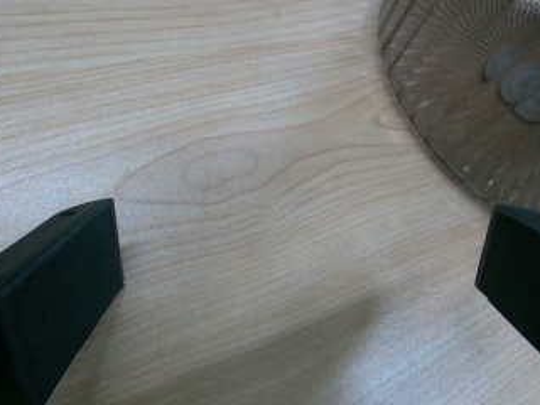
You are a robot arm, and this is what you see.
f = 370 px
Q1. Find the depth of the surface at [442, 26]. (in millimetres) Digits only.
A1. 124

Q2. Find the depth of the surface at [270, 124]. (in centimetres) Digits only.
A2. 13

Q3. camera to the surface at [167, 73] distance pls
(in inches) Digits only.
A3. 5

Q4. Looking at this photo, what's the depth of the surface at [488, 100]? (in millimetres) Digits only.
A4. 119

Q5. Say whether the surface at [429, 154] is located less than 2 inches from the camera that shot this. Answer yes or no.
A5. No.

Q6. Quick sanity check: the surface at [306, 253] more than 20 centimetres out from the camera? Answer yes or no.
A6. No.

